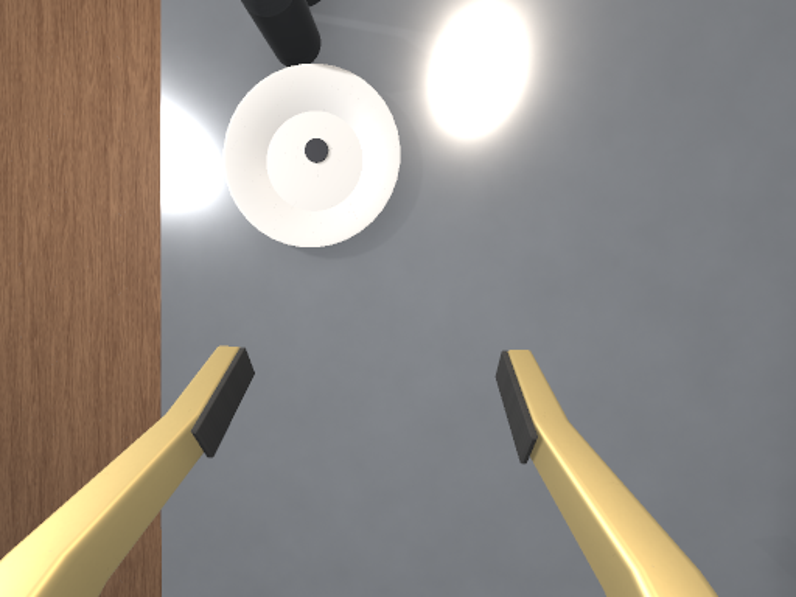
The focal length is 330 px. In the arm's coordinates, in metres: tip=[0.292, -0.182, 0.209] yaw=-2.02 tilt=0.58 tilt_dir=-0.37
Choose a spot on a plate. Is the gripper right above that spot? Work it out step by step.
Plate: at (283, 167)
Where the gripper would land: (405, 311)
Offset right in the image ≈ -0.125 m
Offset up in the image ≈ 0.147 m
Image right, in the arm's axes = (cos(yaw), sin(yaw)) = (cos(-2.02), sin(-2.02)) = (-0.434, -0.901)
Image up, in the arm's axes = (-sin(yaw), cos(yaw)) = (0.901, -0.434)
Move = offset right * image right + offset up * image up = -0.125 * (-0.434, -0.901) + 0.147 * (0.901, -0.434) = (0.187, 0.049) m
Target = tip + move = (0.292, -0.182) + (0.187, 0.049) = (0.479, -0.133) m
Length of the move = sqrt(0.187^2 + 0.049^2) = 0.193 m
Lined up (within 0.02 m)? 0.193 >= 0.02, so no
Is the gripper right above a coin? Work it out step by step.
Coin: at (316, 150)
Where the gripper would land: (405, 311)
Offset right in the image ≈ -0.091 m
Offset up in the image ≈ 0.163 m
Image right, in the arm's axes = (cos(yaw), sin(yaw)) = (cos(-2.02), sin(-2.02)) = (-0.434, -0.901)
Image up, in the arm's axes = (-sin(yaw), cos(yaw)) = (0.901, -0.434)
Move = offset right * image right + offset up * image up = -0.091 * (-0.434, -0.901) + 0.163 * (0.901, -0.434) = (0.186, 0.011) m
Target = tip + move = (0.292, -0.182) + (0.186, 0.011) = (0.478, -0.171) m
Length of the move = sqrt(0.186^2 + 0.011^2) = 0.186 m
Lined up (within 0.02 m)? 0.186 >= 0.02, so no
